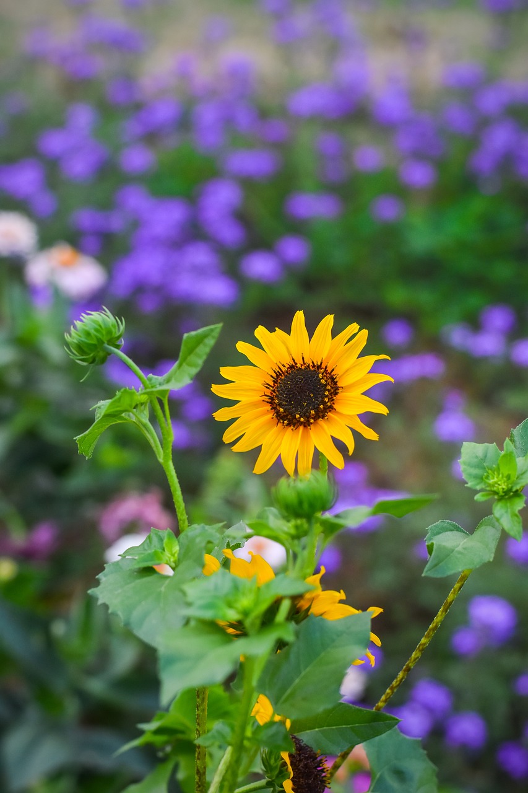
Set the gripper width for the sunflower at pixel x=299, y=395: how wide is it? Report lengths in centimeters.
8.1 centimeters or so.
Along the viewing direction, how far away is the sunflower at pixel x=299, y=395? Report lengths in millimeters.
586 millimeters or so.
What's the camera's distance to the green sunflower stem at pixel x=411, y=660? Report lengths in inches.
The green sunflower stem at pixel x=411, y=660 sits about 20.7 inches away.
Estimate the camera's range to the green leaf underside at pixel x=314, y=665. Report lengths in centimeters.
It's roughly 50.7 centimeters from the lens.
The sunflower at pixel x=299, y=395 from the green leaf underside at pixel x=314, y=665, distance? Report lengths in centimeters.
Close to 13.9 centimeters.
